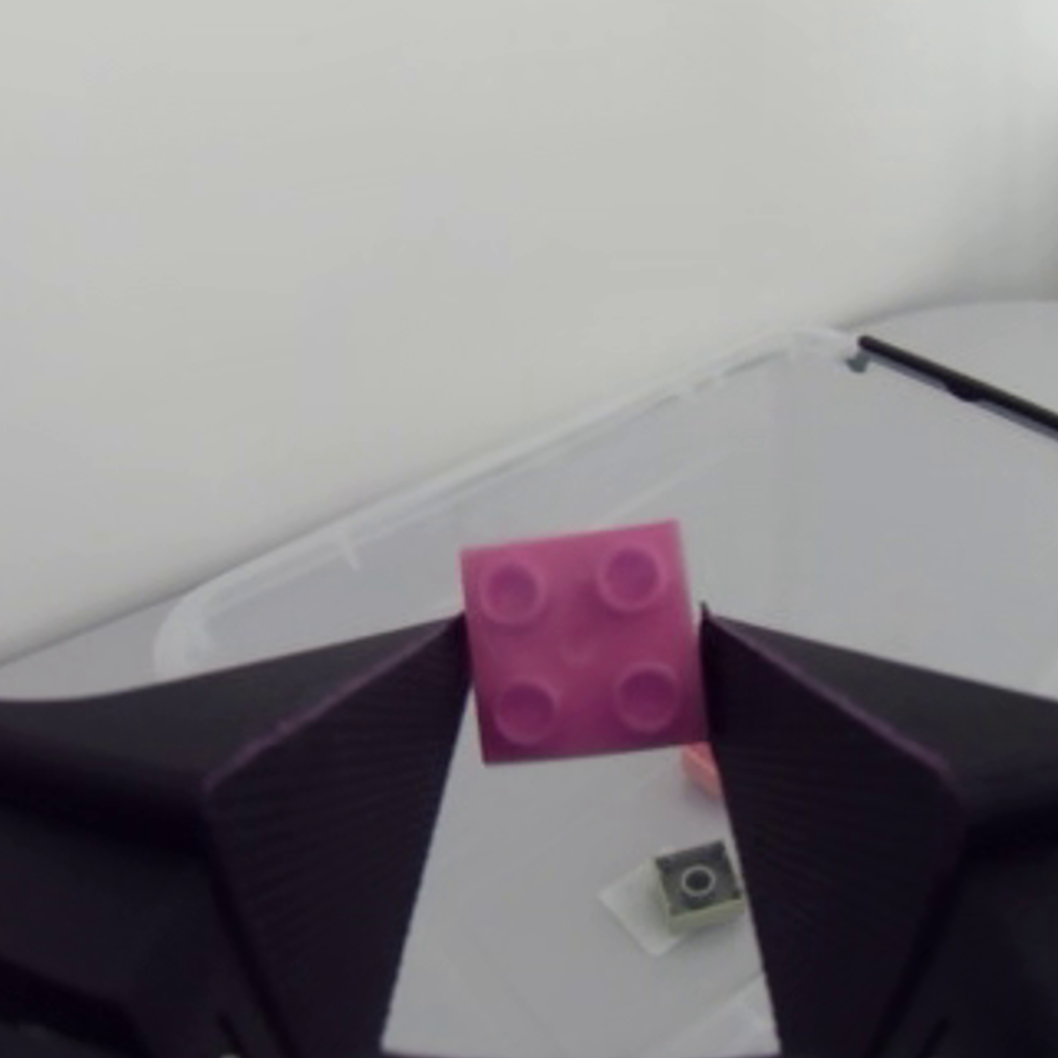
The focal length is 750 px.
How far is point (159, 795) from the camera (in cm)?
3.8
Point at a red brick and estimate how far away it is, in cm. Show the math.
Location: (588, 641)
Opposite edges: (471, 656), (697, 631)
Size in the image = √((697 - 471)² + (656 - 631)²) = 227 px
Actual size ≈ 3.1 cm
Distance = focal length × actual size / size in the image = 750 × 3.1 / 227 = 10.2 cm
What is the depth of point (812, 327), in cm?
70.0
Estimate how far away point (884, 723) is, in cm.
5.4
